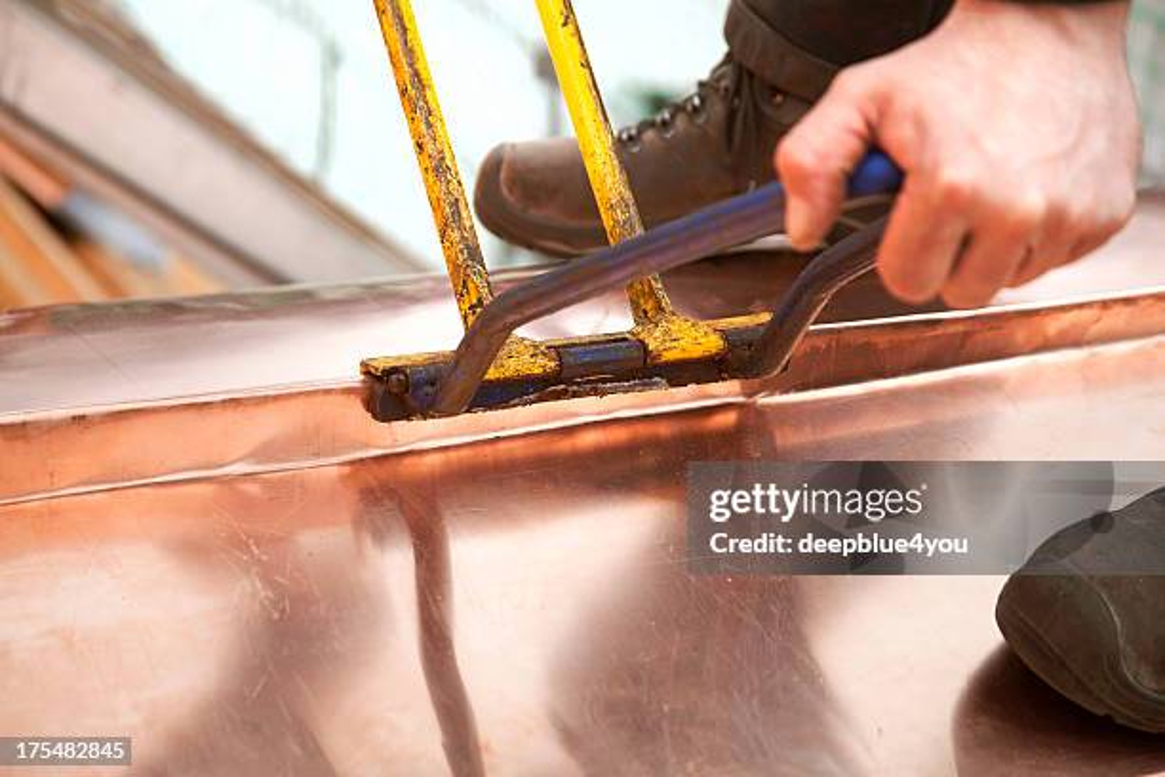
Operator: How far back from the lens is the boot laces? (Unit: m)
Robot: 1.65 m
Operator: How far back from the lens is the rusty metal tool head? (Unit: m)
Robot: 1.27 m
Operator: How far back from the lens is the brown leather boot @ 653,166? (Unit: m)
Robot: 1.65 m
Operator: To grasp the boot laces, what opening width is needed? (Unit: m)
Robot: 0.05 m
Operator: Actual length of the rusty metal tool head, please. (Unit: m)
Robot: 0.28 m
